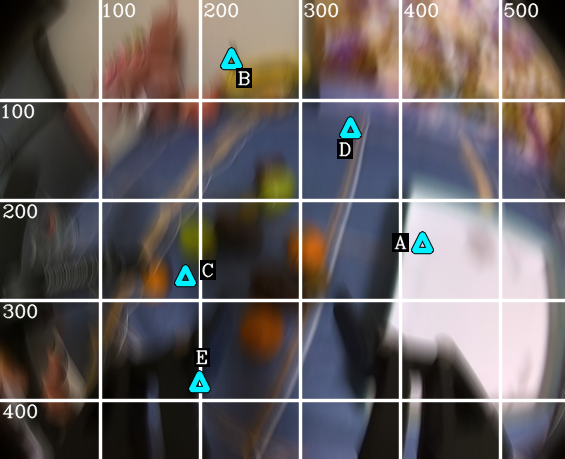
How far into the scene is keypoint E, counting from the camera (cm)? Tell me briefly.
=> Close to 6.1 centimetres.
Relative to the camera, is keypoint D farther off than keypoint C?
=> yes
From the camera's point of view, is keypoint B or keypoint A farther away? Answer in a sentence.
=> I think keypoint B.
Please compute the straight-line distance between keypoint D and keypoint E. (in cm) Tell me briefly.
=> About 38.2 centimetres.
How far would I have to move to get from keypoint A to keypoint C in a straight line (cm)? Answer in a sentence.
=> It comes to 25.9 centimetres.
